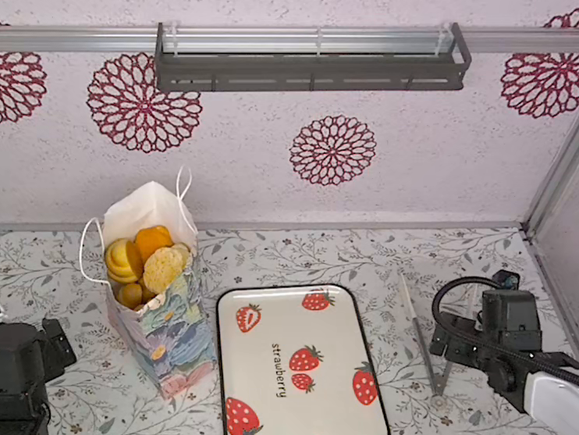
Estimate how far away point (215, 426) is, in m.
0.954
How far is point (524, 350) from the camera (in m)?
0.713
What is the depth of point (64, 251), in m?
1.200
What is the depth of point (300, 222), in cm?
128.7
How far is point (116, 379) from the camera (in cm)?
101.2
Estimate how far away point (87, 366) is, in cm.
102.8
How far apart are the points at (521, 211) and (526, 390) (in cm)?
73.9
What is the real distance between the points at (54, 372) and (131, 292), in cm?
20.2
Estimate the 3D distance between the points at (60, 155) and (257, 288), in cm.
46.7
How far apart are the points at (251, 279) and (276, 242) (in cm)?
11.4
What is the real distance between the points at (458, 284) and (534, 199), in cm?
56.3
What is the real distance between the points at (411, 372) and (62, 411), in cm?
60.5
